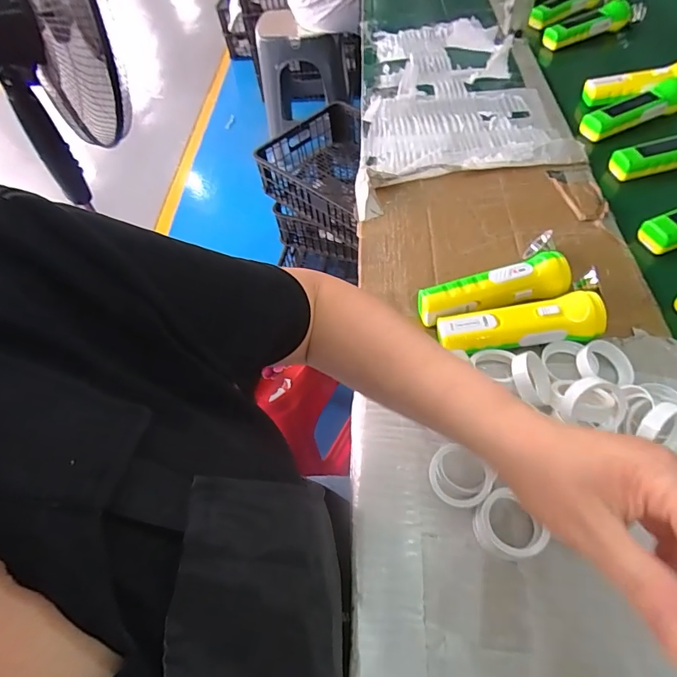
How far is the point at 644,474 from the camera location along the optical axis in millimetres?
188

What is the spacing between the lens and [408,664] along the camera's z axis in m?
0.308

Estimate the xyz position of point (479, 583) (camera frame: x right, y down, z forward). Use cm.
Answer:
(11.3, 19.7, 33.6)

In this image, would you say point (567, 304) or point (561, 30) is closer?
point (567, 304)

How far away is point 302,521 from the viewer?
256mm

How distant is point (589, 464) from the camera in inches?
7.98

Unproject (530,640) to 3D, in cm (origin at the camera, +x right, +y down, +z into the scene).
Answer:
(14.3, 22.6, 31.0)

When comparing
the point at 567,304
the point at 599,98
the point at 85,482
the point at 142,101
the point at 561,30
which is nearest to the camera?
the point at 85,482

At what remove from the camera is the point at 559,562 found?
33.6cm

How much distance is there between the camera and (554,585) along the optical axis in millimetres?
328

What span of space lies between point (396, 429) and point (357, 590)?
14.2 centimetres

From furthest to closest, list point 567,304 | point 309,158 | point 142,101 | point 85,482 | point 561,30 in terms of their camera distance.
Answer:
point 142,101 → point 309,158 → point 561,30 → point 567,304 → point 85,482

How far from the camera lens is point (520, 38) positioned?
0.786 meters

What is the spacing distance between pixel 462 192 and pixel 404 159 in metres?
0.112

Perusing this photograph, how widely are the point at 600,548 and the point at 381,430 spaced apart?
23.6cm

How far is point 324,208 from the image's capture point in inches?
46.84

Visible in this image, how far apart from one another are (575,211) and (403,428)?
0.379 m

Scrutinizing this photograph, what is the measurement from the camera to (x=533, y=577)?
1.094ft

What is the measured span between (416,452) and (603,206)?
41.2 cm

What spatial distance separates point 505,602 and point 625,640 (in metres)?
0.082

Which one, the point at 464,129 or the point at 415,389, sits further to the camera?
the point at 464,129

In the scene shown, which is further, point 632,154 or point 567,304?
point 632,154

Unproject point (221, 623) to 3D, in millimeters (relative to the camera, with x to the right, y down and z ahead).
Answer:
(-53, 130, 193)
